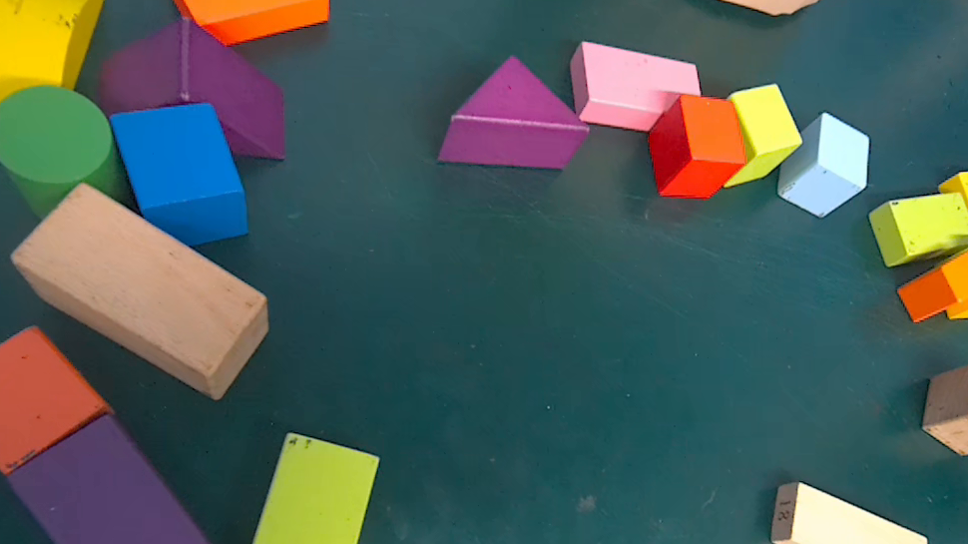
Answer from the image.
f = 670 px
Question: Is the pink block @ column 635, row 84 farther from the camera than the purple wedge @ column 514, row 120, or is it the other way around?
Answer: The pink block is deeper.

